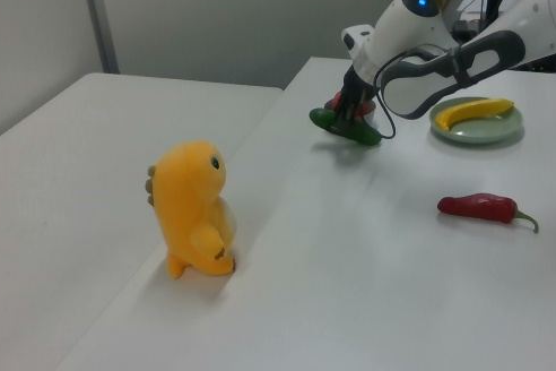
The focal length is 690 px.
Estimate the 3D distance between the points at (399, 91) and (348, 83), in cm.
20.4
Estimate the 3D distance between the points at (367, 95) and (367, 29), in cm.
12.4
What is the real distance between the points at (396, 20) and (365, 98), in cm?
20.0
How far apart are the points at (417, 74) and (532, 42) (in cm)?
18.5
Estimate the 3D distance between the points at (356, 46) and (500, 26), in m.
0.316
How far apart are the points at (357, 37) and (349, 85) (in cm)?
9.1
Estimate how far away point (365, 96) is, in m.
1.353
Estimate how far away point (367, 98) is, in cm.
136.3
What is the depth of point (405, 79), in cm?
115.4
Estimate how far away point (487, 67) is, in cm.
107.2
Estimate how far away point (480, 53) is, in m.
1.066
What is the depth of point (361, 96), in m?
1.354
